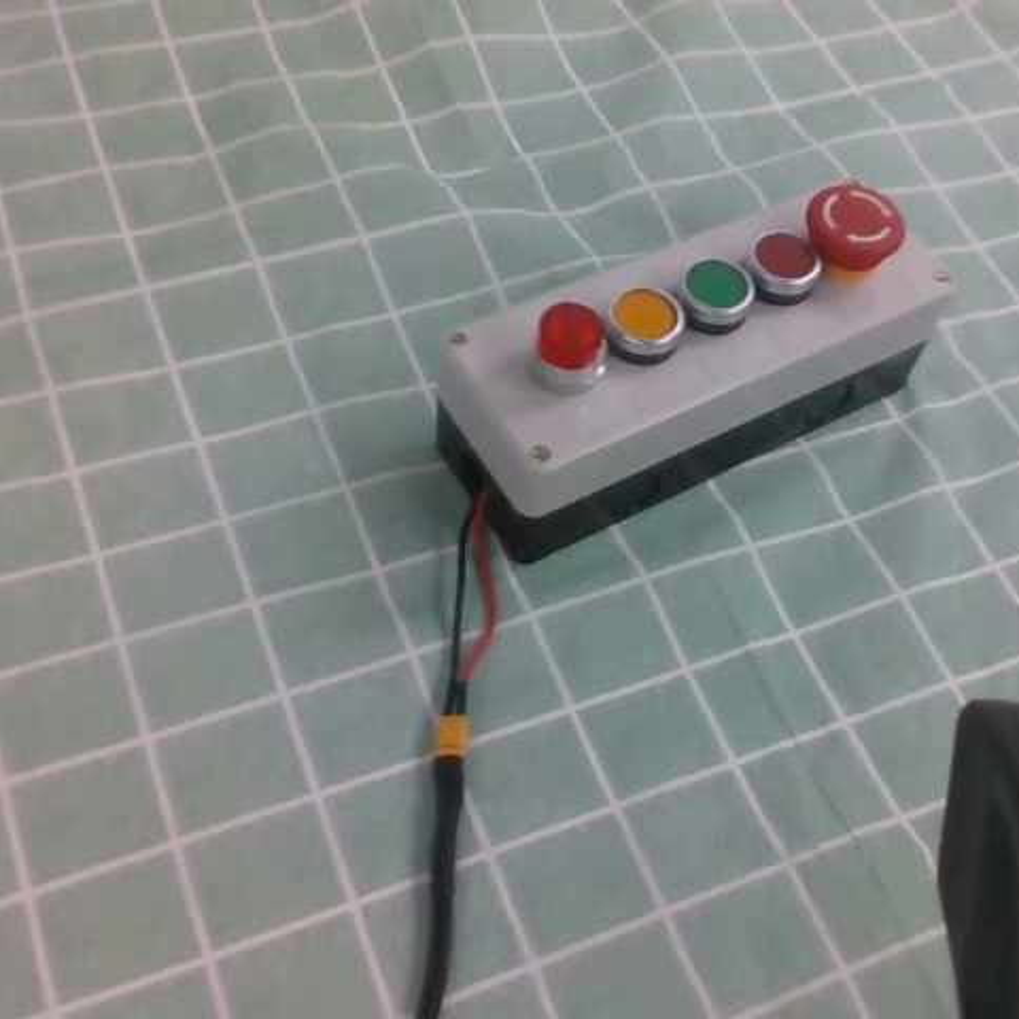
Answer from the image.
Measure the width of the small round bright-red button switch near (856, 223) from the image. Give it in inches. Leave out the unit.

1.4

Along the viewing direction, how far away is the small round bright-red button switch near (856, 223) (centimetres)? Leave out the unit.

49.8

